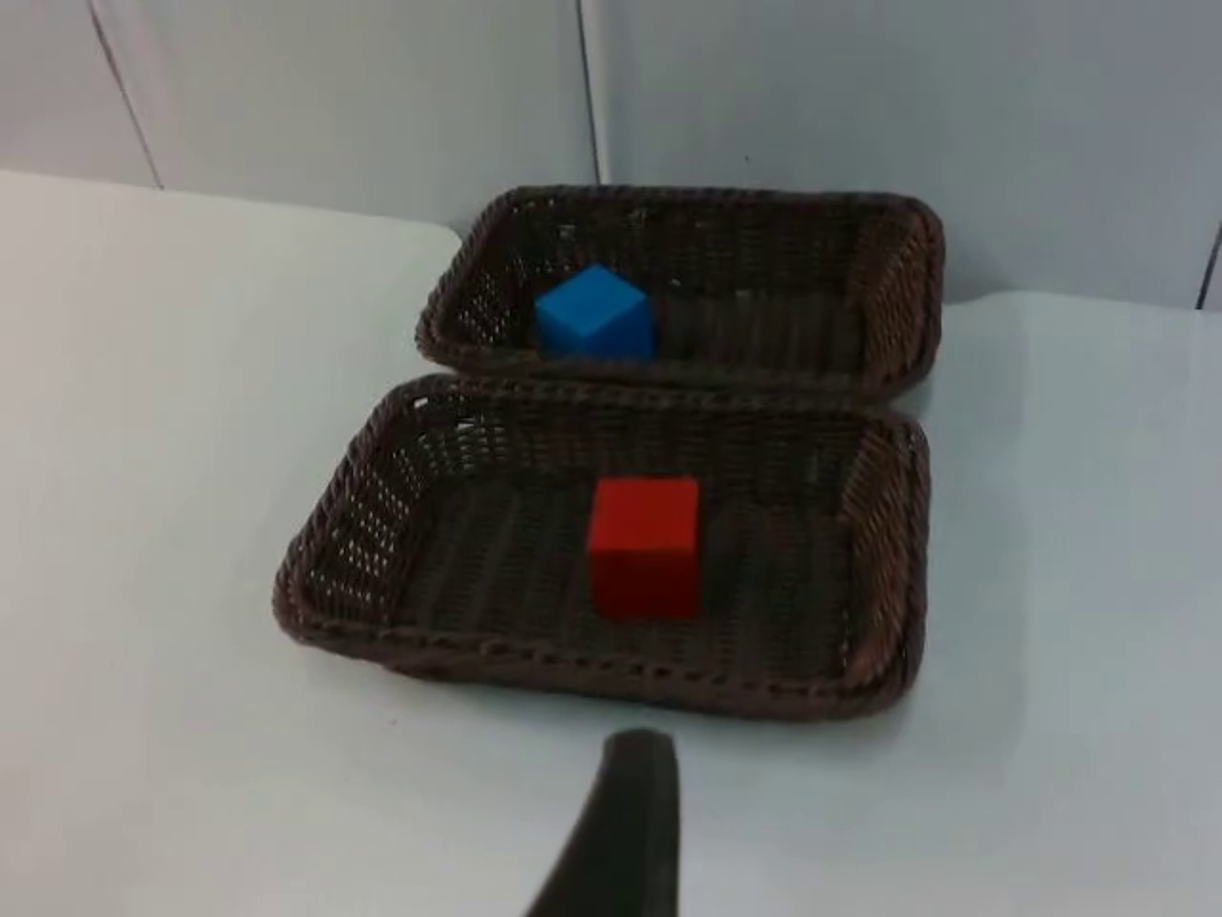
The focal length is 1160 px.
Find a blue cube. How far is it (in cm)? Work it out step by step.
Position in the image: (596, 316)
Endpoints: (537, 308), (649, 314)
Size in the image = sqrt((649 - 537)^2 + (314 - 308)^2) = 112 px
Actual size: about 6.5 cm
Depth = focal length * actual size / size in the image = 1160 * 6.5 / 112 = 67.3 cm
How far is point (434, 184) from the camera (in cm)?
86.3
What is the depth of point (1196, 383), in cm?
66.7
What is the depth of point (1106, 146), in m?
0.67
